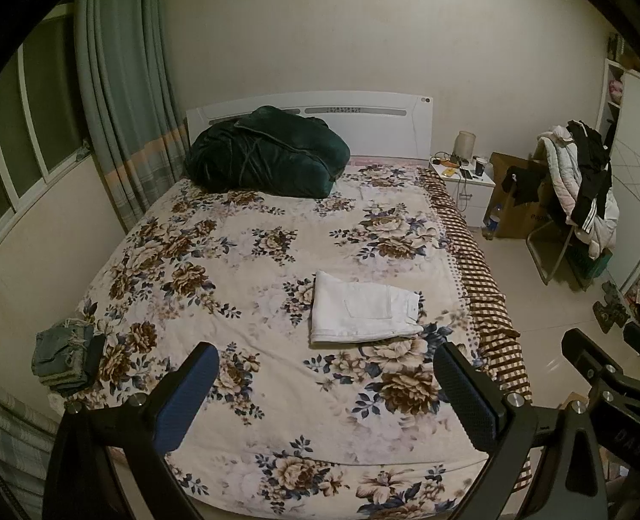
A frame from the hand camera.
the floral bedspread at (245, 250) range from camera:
100 centimeters.
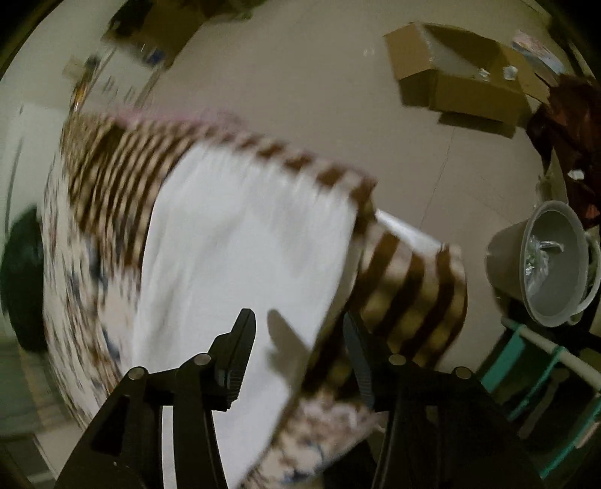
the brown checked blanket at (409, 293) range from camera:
19 centimeters.
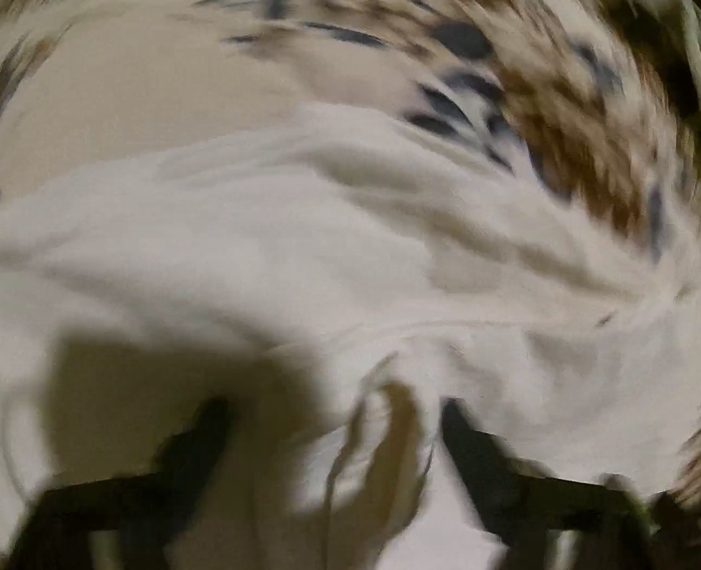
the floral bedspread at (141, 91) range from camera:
11 centimeters.
